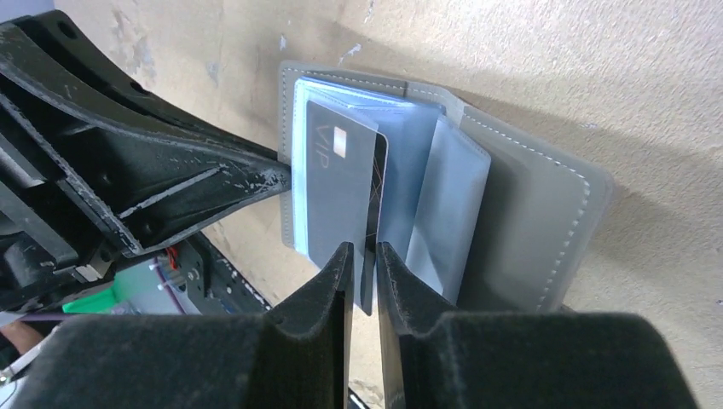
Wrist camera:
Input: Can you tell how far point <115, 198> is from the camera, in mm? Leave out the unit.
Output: 161
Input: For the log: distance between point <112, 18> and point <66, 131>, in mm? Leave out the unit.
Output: 276
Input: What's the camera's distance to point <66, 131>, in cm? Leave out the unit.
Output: 14.4
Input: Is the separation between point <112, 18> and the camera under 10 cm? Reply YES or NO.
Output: NO
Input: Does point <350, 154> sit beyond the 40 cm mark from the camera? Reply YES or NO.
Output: NO
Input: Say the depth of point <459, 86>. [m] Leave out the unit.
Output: 0.150
